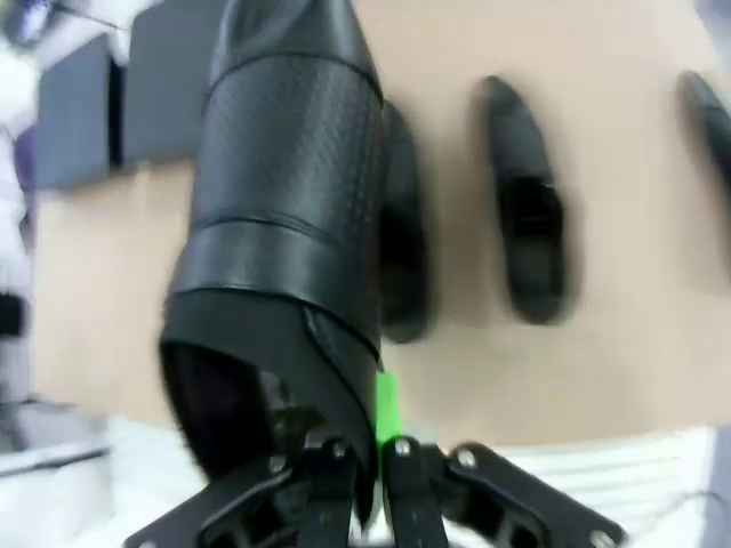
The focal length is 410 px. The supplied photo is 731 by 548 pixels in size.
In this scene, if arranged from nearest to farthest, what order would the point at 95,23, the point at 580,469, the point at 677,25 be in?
1. the point at 677,25
2. the point at 580,469
3. the point at 95,23

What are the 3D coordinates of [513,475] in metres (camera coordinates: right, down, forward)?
(0.036, 0.046, 0.088)

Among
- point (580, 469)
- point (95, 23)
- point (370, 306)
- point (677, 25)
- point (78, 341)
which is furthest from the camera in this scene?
point (95, 23)

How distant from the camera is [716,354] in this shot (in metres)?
0.334

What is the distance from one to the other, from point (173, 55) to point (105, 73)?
0.133 metres

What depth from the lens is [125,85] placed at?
1.520ft

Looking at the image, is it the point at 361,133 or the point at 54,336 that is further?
the point at 54,336

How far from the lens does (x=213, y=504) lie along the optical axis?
0.266 ft

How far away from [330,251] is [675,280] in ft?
1.381

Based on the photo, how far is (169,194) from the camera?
1.718 ft

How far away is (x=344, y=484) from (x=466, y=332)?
339mm

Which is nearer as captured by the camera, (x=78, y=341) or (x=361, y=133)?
(x=361, y=133)

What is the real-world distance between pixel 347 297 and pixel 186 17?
1.707 ft

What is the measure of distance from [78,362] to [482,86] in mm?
706

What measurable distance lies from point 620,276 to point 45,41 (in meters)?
3.461

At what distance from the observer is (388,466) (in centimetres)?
9.7

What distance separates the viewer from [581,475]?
113.1 centimetres

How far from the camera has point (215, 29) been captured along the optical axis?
418mm

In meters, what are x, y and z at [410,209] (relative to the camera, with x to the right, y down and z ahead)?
(0.042, -0.067, 0.372)

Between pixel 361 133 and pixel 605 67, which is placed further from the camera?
pixel 605 67

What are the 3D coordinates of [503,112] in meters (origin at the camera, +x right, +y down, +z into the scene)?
(0.141, -0.175, 0.385)

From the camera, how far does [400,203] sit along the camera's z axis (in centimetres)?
36.4

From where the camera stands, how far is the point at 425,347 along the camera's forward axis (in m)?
0.420
